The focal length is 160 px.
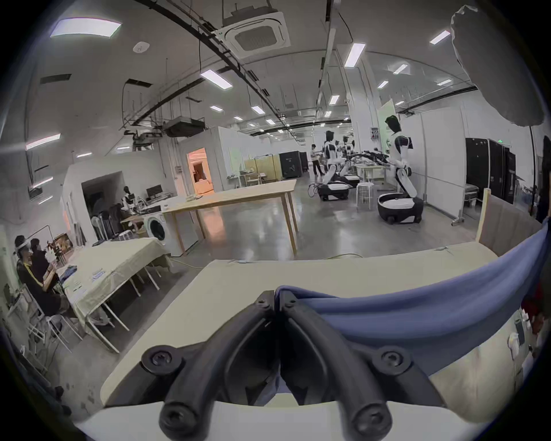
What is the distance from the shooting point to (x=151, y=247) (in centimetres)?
136.5

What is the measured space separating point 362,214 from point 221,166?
5.814 metres

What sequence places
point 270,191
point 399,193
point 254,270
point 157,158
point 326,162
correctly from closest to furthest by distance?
1. point 254,270
2. point 270,191
3. point 399,193
4. point 326,162
5. point 157,158

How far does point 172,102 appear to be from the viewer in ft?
15.888

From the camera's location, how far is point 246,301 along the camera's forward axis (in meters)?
0.697

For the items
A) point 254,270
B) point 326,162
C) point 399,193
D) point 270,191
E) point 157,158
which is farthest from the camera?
point 157,158

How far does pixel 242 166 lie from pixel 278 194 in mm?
6453

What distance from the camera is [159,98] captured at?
318.1cm

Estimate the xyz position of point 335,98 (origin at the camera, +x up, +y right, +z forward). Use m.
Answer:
(4.868, 2.380, 5.038)

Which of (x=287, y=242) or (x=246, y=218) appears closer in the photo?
(x=287, y=242)

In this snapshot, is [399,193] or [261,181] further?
[261,181]

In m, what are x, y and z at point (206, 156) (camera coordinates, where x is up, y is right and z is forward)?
(2.849, -3.021, 6.387)

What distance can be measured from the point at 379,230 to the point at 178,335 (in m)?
2.357

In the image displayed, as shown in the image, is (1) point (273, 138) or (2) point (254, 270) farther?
(1) point (273, 138)

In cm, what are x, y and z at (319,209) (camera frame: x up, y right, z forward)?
(22.8, 87.9, 318.2)

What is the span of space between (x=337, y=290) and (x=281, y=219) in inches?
96.93

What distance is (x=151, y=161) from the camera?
5626 millimetres

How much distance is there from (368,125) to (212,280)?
5898 millimetres

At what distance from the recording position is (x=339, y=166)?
346.8 centimetres

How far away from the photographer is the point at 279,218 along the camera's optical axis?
10.341 ft

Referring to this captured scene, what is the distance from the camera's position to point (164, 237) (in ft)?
6.891

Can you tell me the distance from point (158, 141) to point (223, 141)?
10.523 ft

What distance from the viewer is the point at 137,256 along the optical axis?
115.6cm
